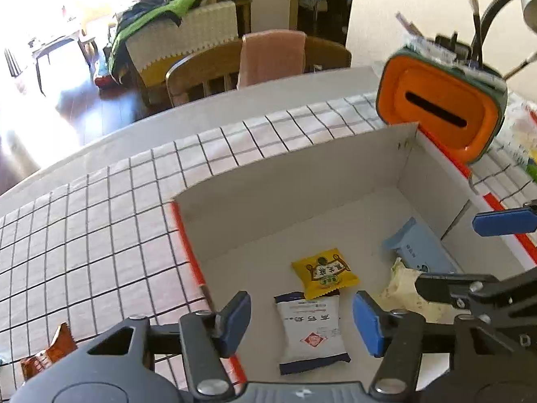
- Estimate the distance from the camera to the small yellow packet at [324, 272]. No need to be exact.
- 29 cm.
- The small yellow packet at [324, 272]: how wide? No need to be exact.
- 5 cm.
